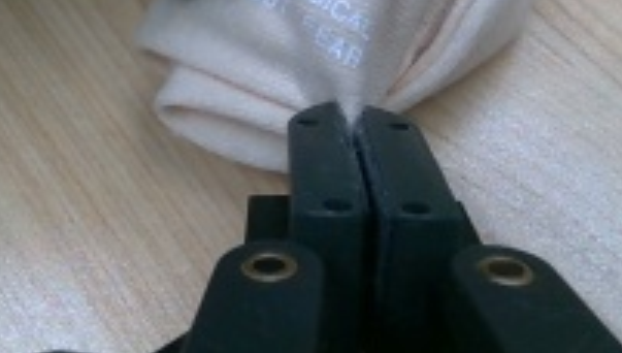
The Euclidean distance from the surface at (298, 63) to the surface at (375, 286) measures 0.035 meters.
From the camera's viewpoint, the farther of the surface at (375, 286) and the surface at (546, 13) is the surface at (546, 13).
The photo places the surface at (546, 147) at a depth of 0.114 meters.
